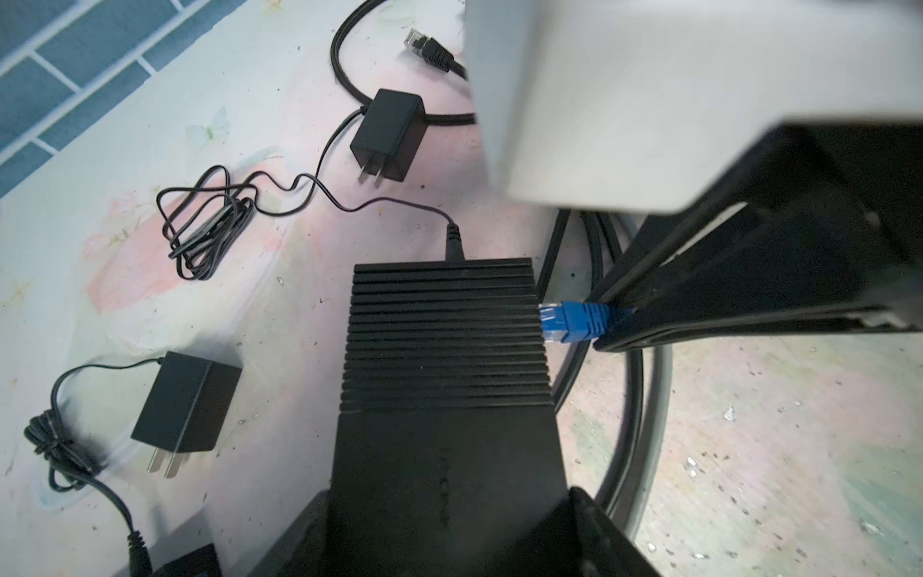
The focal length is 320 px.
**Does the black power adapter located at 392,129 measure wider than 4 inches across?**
nope

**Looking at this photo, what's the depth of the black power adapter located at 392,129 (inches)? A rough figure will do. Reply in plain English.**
About 9 inches.

